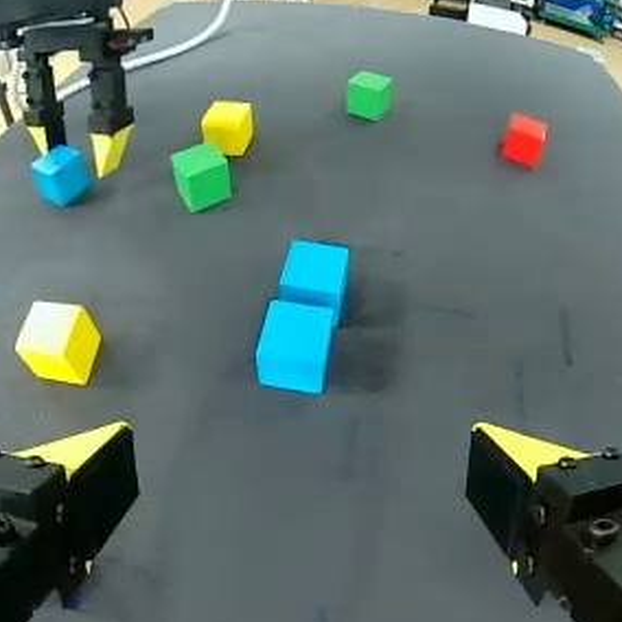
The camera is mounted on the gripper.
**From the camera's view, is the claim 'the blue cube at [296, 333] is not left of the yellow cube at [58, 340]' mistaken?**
no

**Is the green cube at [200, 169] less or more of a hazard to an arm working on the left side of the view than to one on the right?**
more

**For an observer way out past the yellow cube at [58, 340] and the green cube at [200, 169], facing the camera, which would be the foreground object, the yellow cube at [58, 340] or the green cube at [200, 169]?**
the green cube

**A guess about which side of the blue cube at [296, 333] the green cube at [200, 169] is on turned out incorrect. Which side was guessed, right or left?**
right

